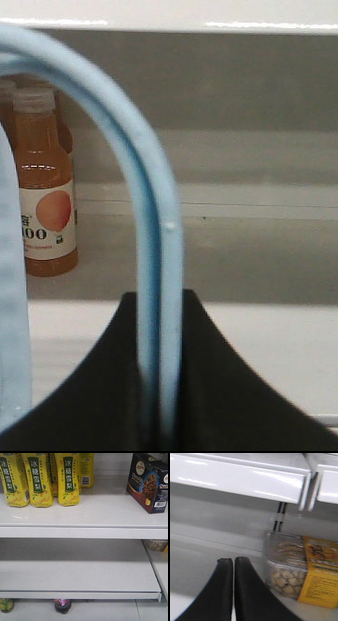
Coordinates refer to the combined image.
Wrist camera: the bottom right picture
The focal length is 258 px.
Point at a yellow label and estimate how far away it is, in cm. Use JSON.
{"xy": [321, 570], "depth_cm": 46.7}
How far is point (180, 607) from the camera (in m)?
0.468
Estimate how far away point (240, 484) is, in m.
0.248
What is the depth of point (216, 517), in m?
0.654
